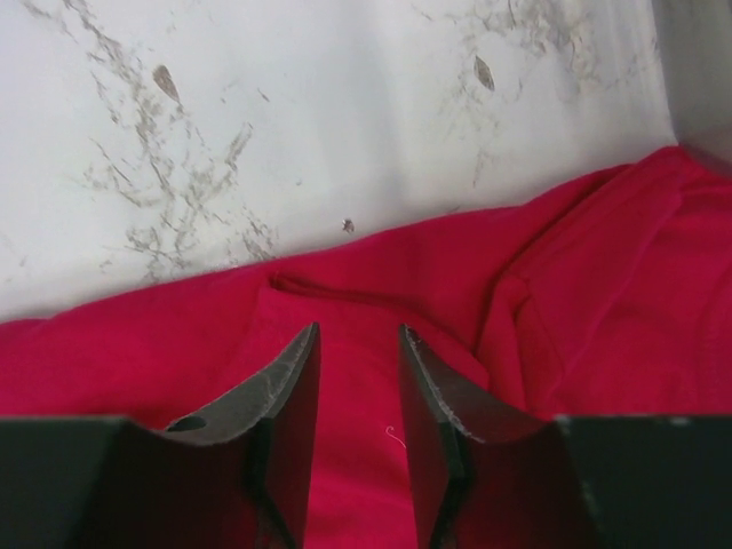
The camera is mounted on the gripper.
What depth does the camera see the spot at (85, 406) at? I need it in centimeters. 19.4
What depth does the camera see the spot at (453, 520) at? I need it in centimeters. 6.5
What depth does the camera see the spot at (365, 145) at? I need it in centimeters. 18.1
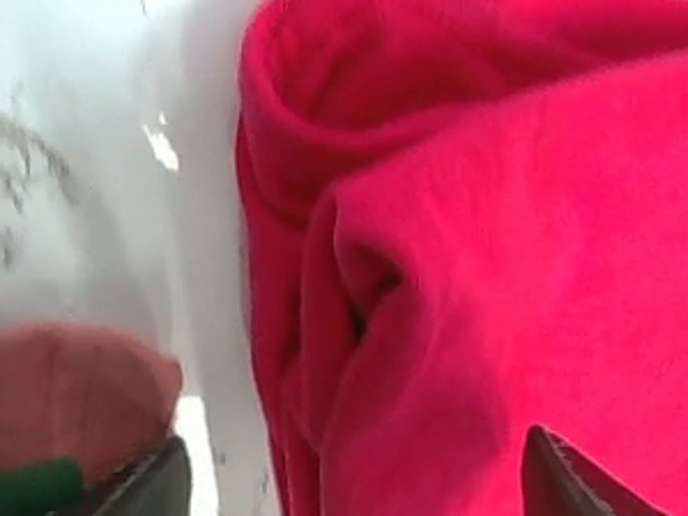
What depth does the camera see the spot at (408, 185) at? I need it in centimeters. 12.5
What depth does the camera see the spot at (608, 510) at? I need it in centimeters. 10.3
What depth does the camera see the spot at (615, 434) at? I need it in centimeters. 16.7
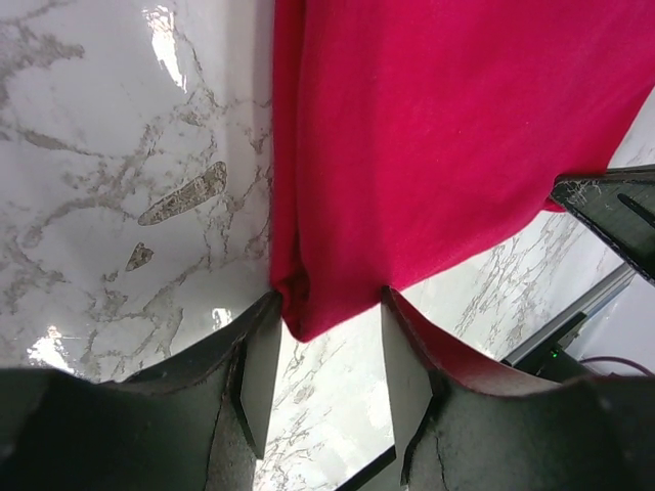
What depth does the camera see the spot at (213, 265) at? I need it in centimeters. 12.6
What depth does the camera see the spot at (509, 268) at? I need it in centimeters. 28.9
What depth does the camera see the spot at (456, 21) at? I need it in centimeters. 11.6
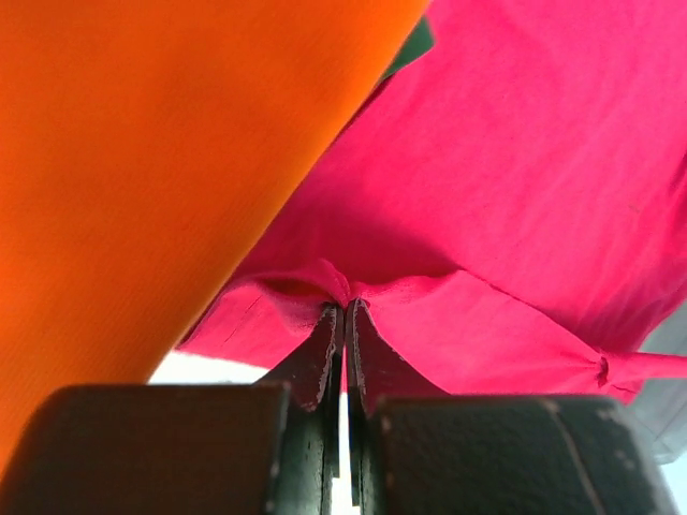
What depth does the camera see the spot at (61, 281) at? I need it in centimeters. 10.9
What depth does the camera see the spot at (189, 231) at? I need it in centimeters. 11.4
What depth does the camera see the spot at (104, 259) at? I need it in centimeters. 11.0
